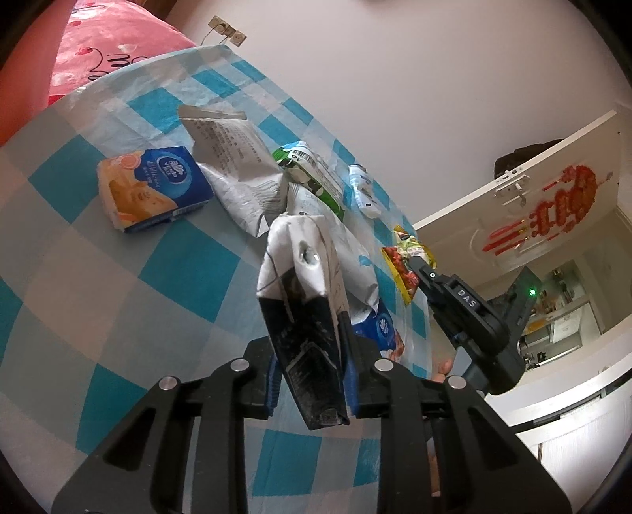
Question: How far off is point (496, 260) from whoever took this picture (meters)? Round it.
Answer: 1.18

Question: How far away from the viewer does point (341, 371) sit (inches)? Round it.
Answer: 4

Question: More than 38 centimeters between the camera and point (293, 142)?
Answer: no

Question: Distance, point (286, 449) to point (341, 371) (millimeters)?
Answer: 100

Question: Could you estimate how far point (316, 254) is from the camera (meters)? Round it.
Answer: 0.08

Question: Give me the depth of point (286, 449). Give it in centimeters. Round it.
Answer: 13

